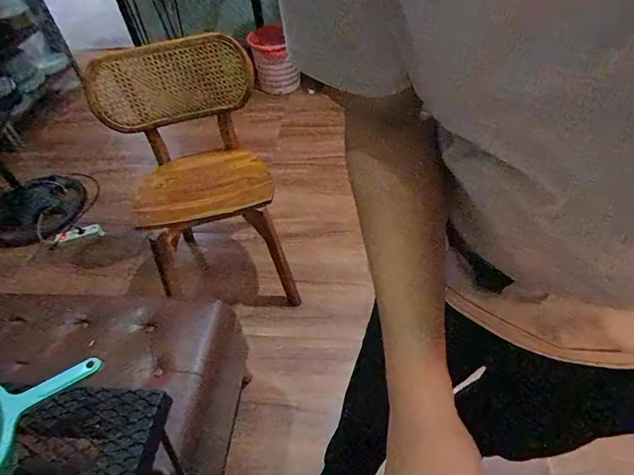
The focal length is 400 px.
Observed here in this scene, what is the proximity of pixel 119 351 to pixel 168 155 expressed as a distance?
736 millimetres

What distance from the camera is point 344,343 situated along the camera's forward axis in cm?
137.6

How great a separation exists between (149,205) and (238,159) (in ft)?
1.072

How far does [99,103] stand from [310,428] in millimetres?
1119

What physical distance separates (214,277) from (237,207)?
406 mm

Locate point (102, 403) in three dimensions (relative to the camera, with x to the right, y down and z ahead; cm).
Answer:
(-29.4, 22.8, 55.2)

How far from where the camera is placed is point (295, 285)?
4.816 feet

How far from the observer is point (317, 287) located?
149.0 centimetres

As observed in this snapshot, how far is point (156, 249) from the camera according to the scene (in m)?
1.282

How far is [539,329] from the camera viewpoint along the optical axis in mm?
385

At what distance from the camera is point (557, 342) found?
38.4 centimetres

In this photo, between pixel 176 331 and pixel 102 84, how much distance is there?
0.783m

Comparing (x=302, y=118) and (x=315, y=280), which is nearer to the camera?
(x=315, y=280)

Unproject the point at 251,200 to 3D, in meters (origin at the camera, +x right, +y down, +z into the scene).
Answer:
(-0.211, -0.120, 1.288)

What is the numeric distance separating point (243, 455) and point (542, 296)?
1022 millimetres

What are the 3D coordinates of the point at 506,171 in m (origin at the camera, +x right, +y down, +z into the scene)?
(0.133, -0.047, 0.283)

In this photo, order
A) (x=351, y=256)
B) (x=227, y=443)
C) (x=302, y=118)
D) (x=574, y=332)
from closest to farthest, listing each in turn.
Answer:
(x=574, y=332) → (x=227, y=443) → (x=351, y=256) → (x=302, y=118)

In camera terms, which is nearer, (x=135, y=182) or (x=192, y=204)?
(x=192, y=204)

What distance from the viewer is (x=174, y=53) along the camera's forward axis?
1.192 meters

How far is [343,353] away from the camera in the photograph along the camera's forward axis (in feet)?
4.459

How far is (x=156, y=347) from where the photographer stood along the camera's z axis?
3.314 ft

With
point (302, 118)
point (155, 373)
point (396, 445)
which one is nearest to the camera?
point (396, 445)

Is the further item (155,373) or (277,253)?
(277,253)
